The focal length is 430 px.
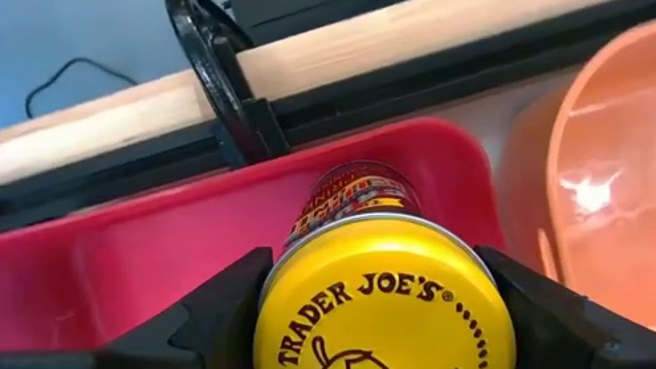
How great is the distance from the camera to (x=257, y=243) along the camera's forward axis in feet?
0.64

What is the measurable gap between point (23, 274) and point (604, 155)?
24.9 centimetres

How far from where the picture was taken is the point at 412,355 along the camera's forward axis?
0.07 meters

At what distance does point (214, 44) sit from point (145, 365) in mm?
140

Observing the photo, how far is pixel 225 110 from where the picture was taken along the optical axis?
158 mm

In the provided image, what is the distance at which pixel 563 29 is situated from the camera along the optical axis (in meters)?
0.17

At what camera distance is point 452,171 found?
0.17 meters

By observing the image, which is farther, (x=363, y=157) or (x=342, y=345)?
(x=363, y=157)

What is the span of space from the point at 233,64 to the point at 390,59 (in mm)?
63

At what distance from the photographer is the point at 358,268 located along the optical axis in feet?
0.23

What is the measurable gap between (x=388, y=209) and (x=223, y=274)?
0.04m

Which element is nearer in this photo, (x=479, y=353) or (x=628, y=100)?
(x=479, y=353)

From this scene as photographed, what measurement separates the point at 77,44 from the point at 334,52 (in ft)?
3.63

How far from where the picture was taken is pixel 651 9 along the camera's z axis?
168mm

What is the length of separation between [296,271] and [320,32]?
133 mm

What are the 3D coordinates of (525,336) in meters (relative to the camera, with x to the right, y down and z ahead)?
(0.035, 0.027, 0.075)

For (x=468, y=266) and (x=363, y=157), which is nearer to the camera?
(x=468, y=266)

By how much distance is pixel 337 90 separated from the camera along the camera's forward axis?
179 mm

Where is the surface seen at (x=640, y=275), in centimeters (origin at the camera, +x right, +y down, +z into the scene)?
(13.3, 3.8, 17.8)

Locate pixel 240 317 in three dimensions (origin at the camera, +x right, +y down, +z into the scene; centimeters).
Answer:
(-1.5, 2.4, 7.5)

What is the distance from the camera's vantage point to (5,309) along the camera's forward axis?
0.17 m
